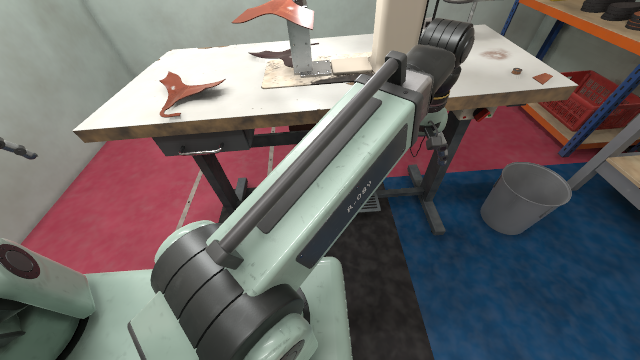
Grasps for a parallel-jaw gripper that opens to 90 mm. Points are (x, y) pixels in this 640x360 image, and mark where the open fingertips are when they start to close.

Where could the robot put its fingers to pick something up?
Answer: [[308, 138], [343, 165]]

